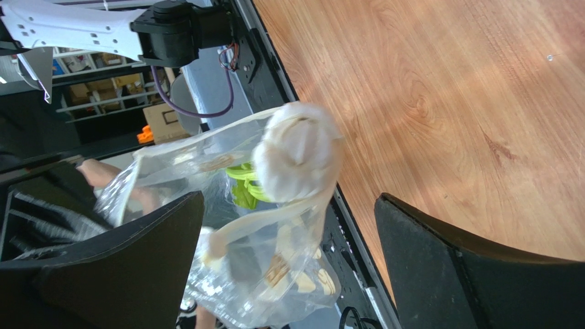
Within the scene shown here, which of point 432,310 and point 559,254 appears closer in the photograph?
point 432,310

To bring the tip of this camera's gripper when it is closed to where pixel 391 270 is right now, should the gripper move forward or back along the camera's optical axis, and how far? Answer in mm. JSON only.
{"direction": "back", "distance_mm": 24}

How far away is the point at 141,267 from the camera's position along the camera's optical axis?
0.088 m

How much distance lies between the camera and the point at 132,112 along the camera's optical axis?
4.856m

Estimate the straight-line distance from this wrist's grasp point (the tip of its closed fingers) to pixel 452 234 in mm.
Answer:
79

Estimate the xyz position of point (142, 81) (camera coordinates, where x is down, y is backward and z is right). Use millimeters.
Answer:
(-1378, -4928, -2463)

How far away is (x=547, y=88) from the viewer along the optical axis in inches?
6.36

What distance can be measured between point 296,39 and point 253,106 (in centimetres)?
19.8

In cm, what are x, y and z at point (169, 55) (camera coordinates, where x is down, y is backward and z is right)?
(-16.2, -43.9, -17.9)

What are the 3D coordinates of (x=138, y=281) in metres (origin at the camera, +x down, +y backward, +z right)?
(0.035, -0.086, -0.044)

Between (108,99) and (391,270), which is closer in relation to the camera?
(391,270)

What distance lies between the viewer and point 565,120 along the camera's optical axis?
0.521ft

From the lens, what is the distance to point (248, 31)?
46.1 cm

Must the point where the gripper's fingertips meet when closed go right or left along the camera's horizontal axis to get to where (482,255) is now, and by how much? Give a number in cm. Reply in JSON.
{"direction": "right", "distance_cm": 4.5}

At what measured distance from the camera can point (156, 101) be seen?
5009 millimetres

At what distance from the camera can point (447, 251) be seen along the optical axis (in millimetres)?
79

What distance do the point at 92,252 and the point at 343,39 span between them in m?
0.279

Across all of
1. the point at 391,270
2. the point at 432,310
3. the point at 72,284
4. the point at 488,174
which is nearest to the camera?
the point at 72,284

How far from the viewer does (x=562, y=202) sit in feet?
0.564

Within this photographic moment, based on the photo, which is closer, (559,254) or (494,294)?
(494,294)

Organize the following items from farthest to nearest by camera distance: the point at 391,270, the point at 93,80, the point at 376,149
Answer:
the point at 93,80
the point at 376,149
the point at 391,270

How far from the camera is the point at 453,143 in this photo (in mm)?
221

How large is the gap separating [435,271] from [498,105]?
150 millimetres

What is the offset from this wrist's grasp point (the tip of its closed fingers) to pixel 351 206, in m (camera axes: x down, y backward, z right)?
(0.038, -0.222, 0.080)

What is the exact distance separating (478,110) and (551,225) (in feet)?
0.273

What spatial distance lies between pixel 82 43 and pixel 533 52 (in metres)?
0.541

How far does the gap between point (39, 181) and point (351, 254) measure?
0.351 metres
